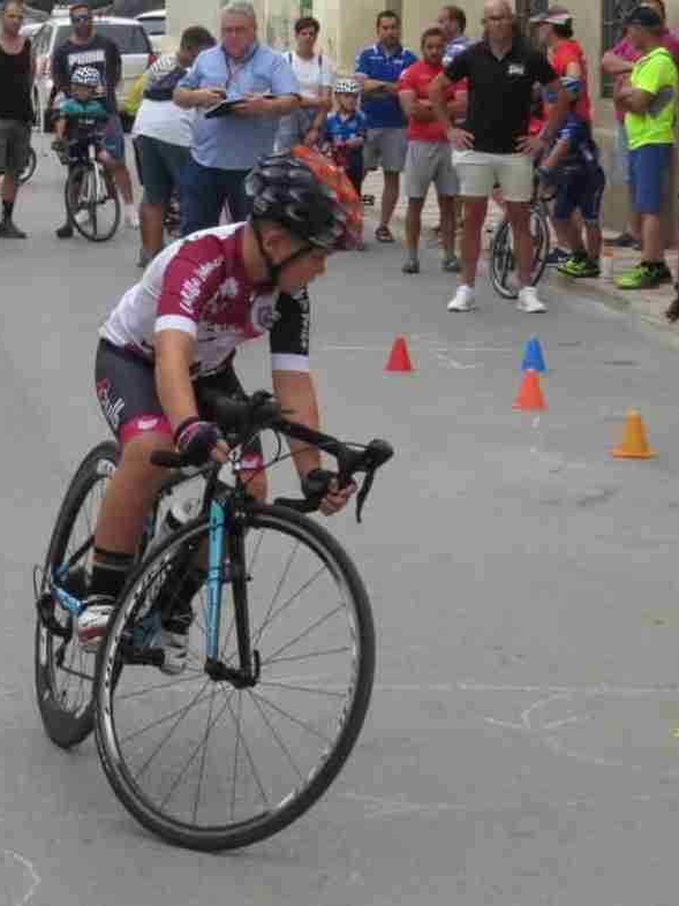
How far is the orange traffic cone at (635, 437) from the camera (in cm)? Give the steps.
Edge pixels: (633, 409), (633, 459)
Actual size ≈ 22.6 cm
Size in pixels = 459 - 409 = 50 px
Focal length ≈ 2510 px
Depth = focal length * actual size / size in pixels = 2510 * 22.6 / 50 = 1134.5 cm
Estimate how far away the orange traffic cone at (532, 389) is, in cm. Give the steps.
Edge pixels: (530, 368), (530, 410)
Actual size ≈ 21.5 cm
Size in pixels = 410 - 368 = 42 px
Depth = focal length * actual size / size in pixels = 2510 * 21.5 / 42 = 1284.9 cm
